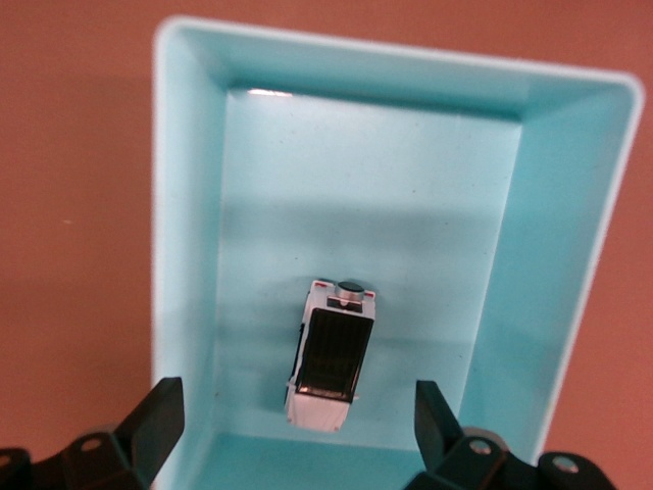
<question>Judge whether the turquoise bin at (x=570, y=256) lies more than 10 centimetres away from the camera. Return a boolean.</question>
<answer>True</answer>
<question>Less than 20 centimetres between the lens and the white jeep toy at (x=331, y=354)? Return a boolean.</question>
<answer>False</answer>
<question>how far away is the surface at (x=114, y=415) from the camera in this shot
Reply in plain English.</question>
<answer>Somewhere near 35.1 centimetres.</answer>
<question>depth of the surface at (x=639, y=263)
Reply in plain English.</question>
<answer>32.0 centimetres.</answer>
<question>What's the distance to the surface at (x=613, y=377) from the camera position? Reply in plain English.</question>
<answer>It's 34.5 centimetres away.</answer>
